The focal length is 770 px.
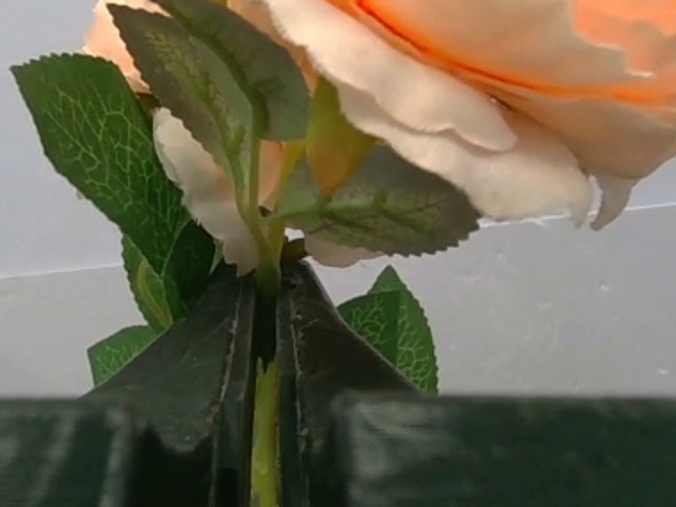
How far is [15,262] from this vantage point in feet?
1.942

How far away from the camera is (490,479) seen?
0.034 metres

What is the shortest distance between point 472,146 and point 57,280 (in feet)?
1.835

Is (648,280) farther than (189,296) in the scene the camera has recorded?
Yes

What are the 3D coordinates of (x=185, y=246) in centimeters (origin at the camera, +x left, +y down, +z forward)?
(2.5, -0.1, 12.2)

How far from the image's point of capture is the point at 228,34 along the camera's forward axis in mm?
99

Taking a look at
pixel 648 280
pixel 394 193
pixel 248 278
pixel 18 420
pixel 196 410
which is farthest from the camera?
pixel 648 280

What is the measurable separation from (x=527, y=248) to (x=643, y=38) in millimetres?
452

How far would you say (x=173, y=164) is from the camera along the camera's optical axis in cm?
11.2

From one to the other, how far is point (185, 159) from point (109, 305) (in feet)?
1.645

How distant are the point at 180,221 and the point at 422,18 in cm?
5.6

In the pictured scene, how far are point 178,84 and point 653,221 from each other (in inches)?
18.02

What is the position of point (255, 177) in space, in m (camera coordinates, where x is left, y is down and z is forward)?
(0.012, -0.011, 0.110)

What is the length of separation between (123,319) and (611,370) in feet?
1.150

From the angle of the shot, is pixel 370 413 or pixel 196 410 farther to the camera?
pixel 196 410

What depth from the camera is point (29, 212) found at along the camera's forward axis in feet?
1.909

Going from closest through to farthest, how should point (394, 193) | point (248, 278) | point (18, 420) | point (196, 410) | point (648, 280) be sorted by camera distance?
point (18, 420)
point (196, 410)
point (394, 193)
point (248, 278)
point (648, 280)

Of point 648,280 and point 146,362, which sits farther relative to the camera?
point 648,280

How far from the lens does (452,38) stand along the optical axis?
80 millimetres

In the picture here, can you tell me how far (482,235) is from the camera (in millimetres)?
527

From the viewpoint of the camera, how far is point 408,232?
0.371ft

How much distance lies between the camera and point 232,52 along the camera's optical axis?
0.101 metres

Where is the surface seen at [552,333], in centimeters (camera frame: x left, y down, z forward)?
(-14.2, 5.2, 53.3)
